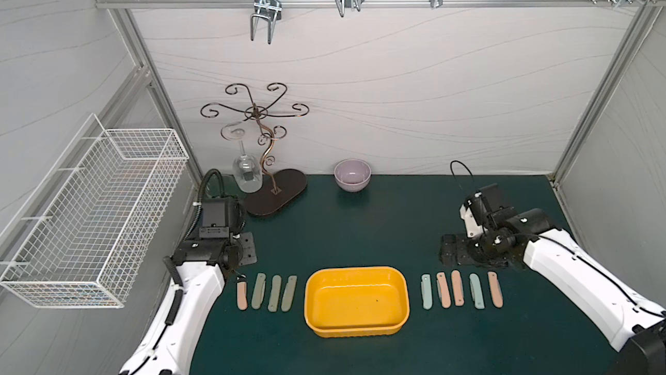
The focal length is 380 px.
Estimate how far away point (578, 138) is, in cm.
113.3
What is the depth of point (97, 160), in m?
0.76
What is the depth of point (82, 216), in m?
0.71
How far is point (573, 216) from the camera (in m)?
1.20
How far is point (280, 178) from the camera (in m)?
1.21
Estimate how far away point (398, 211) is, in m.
1.25
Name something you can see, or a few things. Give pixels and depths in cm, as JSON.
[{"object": "pink folding knife", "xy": [458, 291], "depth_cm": 97.3}, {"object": "mint folding knife", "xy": [477, 296], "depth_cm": 96.5}, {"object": "pink folding knife inner", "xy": [444, 292], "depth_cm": 96.9}, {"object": "yellow plastic storage box", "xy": [341, 301], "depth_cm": 96.0}, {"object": "clear wine glass", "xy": [249, 175], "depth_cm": 94.6}, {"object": "bronze scroll cup stand", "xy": [282, 190], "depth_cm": 118.1}]
